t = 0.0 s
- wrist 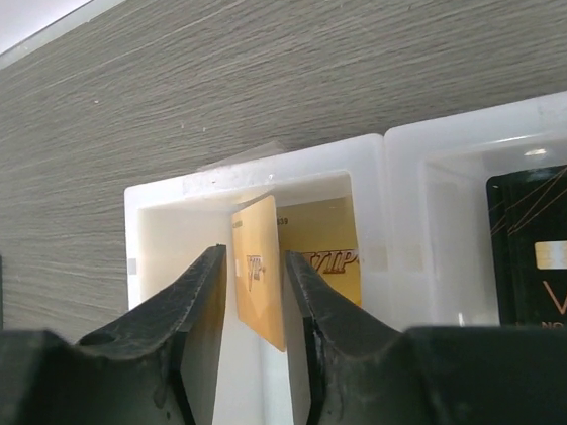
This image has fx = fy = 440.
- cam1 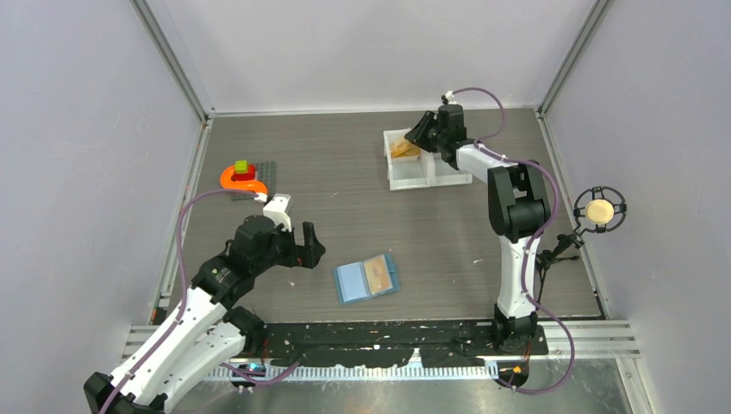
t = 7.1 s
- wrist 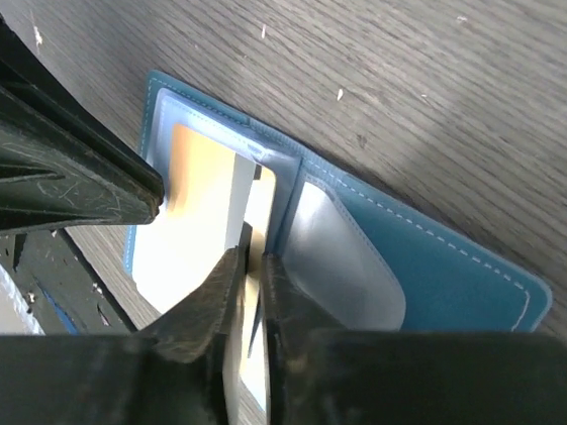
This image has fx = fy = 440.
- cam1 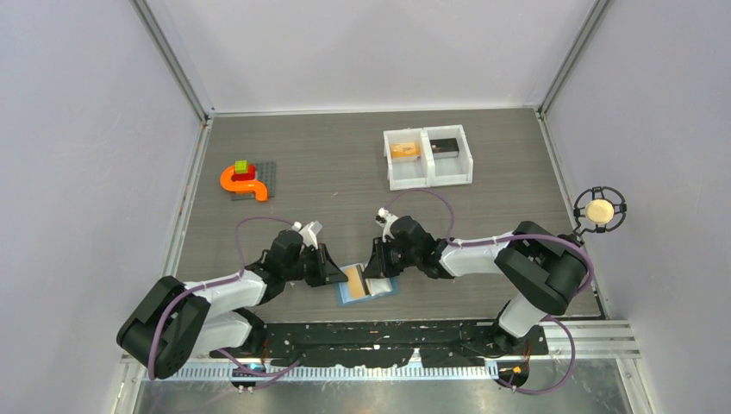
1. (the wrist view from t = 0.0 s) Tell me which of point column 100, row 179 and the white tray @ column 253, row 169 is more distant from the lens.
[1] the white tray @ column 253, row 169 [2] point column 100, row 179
2
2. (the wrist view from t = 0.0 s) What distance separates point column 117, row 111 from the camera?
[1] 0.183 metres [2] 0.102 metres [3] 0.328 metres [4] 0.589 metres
3
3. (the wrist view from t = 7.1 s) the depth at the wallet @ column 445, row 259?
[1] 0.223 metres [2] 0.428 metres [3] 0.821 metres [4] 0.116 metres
4
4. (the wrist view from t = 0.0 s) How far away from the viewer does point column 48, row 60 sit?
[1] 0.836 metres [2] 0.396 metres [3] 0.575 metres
2
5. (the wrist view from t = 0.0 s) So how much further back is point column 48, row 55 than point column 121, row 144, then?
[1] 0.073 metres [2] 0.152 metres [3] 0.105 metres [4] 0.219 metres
1
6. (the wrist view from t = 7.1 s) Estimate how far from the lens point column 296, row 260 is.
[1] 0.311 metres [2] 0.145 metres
2
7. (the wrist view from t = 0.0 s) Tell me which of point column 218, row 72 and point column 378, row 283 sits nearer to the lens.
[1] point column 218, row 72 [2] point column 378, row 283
2
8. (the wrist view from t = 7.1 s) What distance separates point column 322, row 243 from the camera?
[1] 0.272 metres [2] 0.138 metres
2
